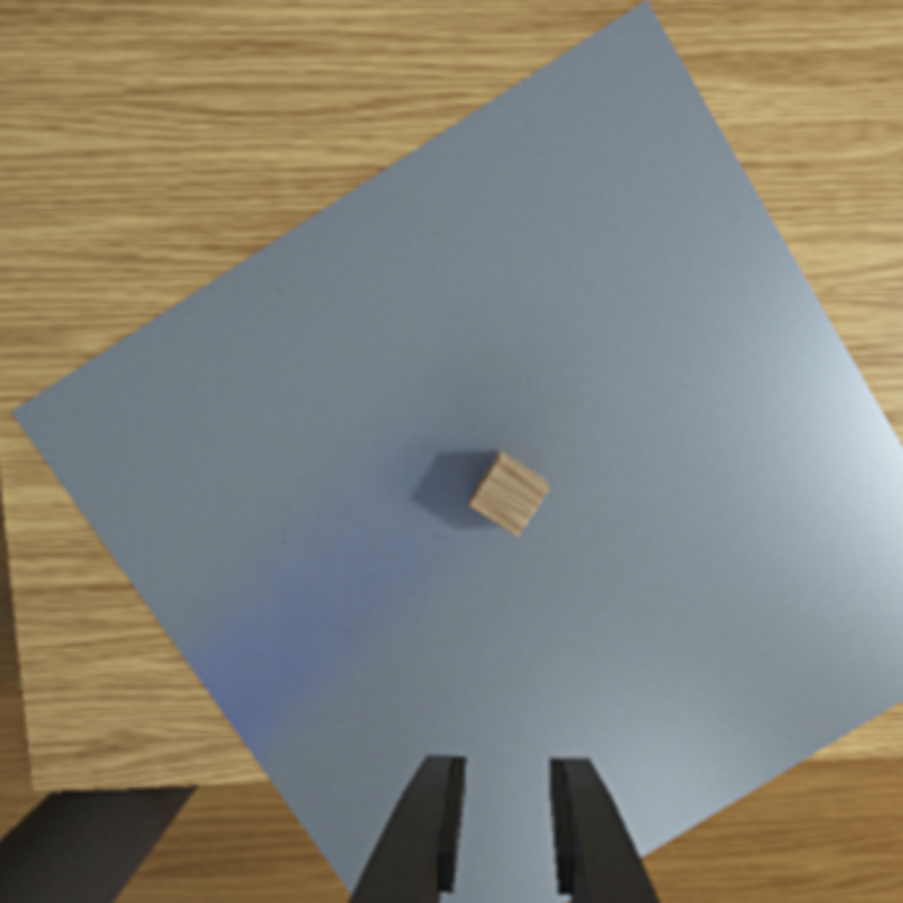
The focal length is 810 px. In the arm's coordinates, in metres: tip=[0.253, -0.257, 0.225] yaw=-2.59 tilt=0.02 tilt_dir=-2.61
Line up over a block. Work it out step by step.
Block: pixel (508, 492)
Spot straight below the gripper: (501, 492)
Offset right in the image ≈ 0.003 m
Offset up in the image ≈ 0.001 m
Image right, in the arm's axes = (cos(yaw), sin(yaw)) = (cos(-2.59), sin(-2.59)) = (-0.852, -0.524)
Image up, in the arm's axes = (-sin(yaw), cos(yaw)) = (0.524, -0.852)
Move = offset right × image right + offset up × image up = 0.003 × (-0.852, -0.524) + 0.001 × (0.524, -0.852) = (-0.002, -0.002) m
Target = tip + move = (0.253, -0.257) + (-0.002, -0.002) = (0.251, -0.259) m
Length of the move = √((-0.002)² + (-0.002)²) = 0.003 m
Lined up already (within 0.02 m)? 0.003 < 0.02, so yes
